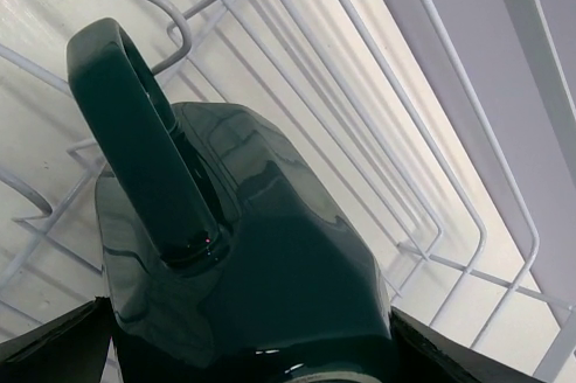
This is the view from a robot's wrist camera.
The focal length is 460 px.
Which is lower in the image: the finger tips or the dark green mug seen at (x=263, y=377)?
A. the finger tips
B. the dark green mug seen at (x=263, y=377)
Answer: B
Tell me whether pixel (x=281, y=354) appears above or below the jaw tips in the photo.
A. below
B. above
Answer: A
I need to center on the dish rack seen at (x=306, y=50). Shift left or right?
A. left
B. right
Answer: B
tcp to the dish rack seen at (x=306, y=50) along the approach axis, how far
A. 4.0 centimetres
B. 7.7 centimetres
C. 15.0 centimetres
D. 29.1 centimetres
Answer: C
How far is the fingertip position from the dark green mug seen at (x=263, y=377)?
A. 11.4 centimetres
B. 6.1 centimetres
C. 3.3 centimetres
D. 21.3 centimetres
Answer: B
